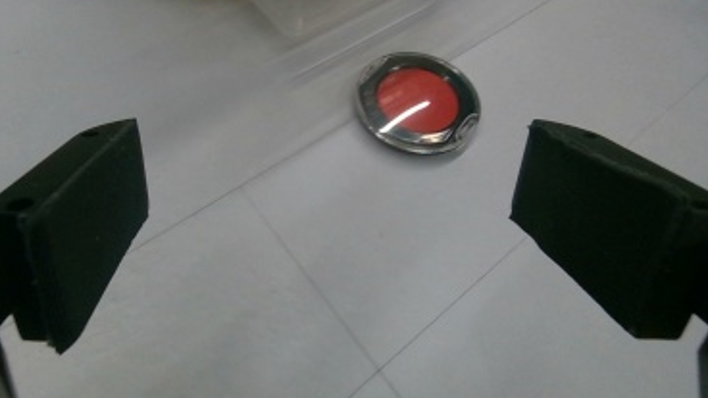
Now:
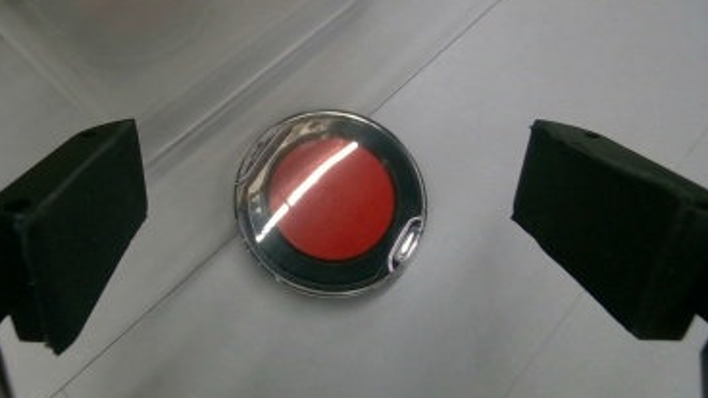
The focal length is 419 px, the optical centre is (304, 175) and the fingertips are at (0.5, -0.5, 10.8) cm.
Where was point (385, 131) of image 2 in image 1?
[455, 70]
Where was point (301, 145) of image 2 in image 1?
[399, 70]
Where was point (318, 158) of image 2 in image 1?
[410, 79]
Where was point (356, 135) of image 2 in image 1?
[436, 70]
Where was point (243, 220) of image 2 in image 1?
[359, 103]
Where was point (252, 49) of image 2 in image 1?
[365, 23]
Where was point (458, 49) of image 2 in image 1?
[502, 36]
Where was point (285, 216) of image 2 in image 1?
[387, 105]
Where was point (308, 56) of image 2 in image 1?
[402, 31]
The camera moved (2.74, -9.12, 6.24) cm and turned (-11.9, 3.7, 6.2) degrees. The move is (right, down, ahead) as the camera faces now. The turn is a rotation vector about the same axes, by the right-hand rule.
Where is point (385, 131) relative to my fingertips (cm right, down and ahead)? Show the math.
Same point in image 1: (455, 70)
Lens distortion: small
Without the rotation = (455, 70) rotated by (11.9, -3.7, -6.2) degrees = (418, -41)
Parallax in y = -41 - 131 = -172 px
Pixels from centre = -41 - 175 = -216 px
Depth = (focal length * move down - pixels from centre * move ahead) / parallax = (419 * (-9.12) - (-216) * 6.24) / (-172) = (-3821.28 - (-1347.84)) / (-172) = -2473.44 / (-172) = 14.4 cm
Right of the camera = (x - centre x) * depth / focal length = (385 - 304) * 14.4 / 419 = 2.8 cm
Down from the camera = (y - centre y) * depth / focal length = (131 - 175) * 14.4 / 419 = -1.5 cm
Offset = (right, down, depth) - fingertips = (2.8, -1.5, 14.4) - (0.5, -0.5, 10.8) = (2.3, -1.0, 3.6) cm
Would the fingertips close on that exact spot? no
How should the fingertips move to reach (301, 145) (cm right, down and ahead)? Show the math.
Same point in image 1: (399, 70)
Lens distortion: small
Without the rotation = (399, 70) rotated by (11.9, -3.7, -6.2) degrees = (360, -36)
Parallax in y = -36 - 145 = -181 px
Pixels from centre = -36 - 175 = -211 px
Depth = (focal length * move down - pixels from centre * move ahead) / parallax = (419 * (-9.12) - (-211) * 6.24) / (-181) = (-3821.28 - (-1316.64)) / (-181) = -2504.64 / (-181) = 13.8 cm
Right of the camera = (x - centre x) * depth / focal length = (301 - 304) * 13.8 / 419 = -0.1 cm
Down from the camera = (y - centre y) * depth / focal length = (145 - 175) * 13.8 / 419 = -1.0 cm
Offset = (right, down, depth) - fingertips = (-0.1, -1.0, 13.8) - (0.5, -0.5, 10.8) = (-0.6, -0.5, 3.0) cm
Would the fingertips close on that exact spot? no
